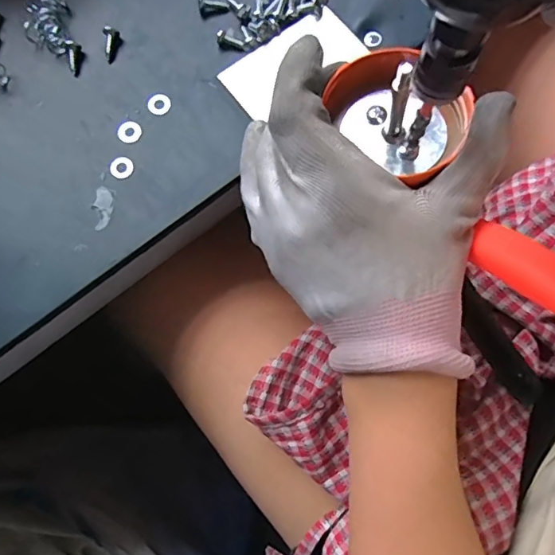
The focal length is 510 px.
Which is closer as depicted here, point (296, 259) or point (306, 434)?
point (296, 259)

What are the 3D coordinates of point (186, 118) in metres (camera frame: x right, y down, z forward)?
(-0.050, -0.088, 0.280)

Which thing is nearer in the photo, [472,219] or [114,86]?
[472,219]

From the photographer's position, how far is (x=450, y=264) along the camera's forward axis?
0.690 feet

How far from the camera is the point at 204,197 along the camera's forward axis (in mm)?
270

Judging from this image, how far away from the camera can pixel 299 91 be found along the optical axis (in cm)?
19.4

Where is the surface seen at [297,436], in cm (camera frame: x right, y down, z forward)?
(1.1, 8.8, 28.6)

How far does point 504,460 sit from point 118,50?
1.023 ft

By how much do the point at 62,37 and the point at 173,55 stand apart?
0.06 meters

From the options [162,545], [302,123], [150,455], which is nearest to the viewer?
[302,123]

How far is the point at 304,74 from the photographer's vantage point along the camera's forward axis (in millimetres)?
196

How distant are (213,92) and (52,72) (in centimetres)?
9.5

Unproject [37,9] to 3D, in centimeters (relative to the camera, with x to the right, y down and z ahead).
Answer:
(-13.7, -15.3, 28.7)

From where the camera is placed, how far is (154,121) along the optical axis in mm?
280

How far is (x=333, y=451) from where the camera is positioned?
290 mm

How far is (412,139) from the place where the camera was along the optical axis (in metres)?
0.23

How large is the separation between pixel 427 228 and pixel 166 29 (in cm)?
19.6

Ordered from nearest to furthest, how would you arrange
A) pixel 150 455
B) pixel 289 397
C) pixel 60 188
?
pixel 60 188 < pixel 289 397 < pixel 150 455

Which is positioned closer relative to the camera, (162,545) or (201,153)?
(201,153)

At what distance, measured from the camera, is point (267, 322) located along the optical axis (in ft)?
1.03

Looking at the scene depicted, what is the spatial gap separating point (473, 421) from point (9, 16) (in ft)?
1.16

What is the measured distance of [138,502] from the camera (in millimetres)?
616
